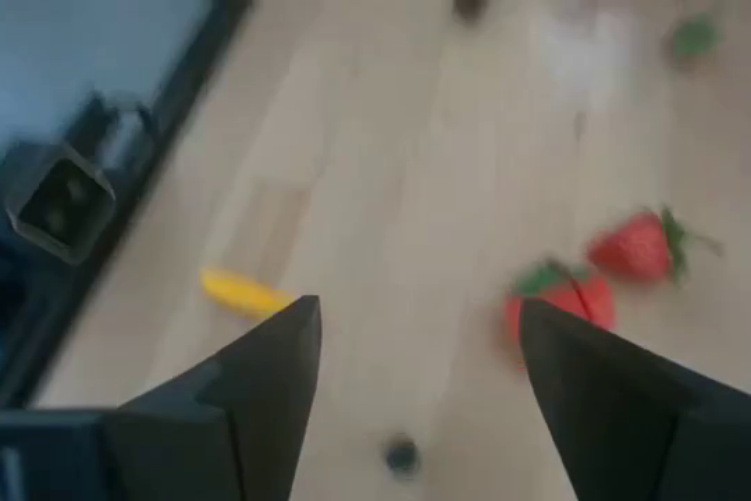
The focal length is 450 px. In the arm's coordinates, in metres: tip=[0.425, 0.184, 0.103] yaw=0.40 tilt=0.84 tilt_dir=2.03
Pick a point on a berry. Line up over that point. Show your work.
Berry: at (398, 452)
Going straight down, the gripper lands at: (423, 403)
Offset right in the image: about -0.012 m
Offset up in the image: about -0.022 m
Image right, in the arm's axes = (cos(yaw), sin(yaw)) = (cos(0.40), sin(0.40)) = (0.921, 0.389)
Image up, in the arm's axes = (-sin(yaw), cos(yaw)) = (-0.389, 0.921)
Move = offset right * image right + offset up * image up = -0.012 * (0.921, 0.389) + (-0.022) * (-0.389, 0.921) = (-0.002, -0.025) m
Target = tip + move = (0.425, 0.184) + (-0.002, -0.025) = (0.423, 0.159) m
Length of the move = sqrt((-0.002)^2 + (-0.025)^2) = 0.025 m
Lined up before the move (within 0.02 m)? 0.025 >= 0.02, so no
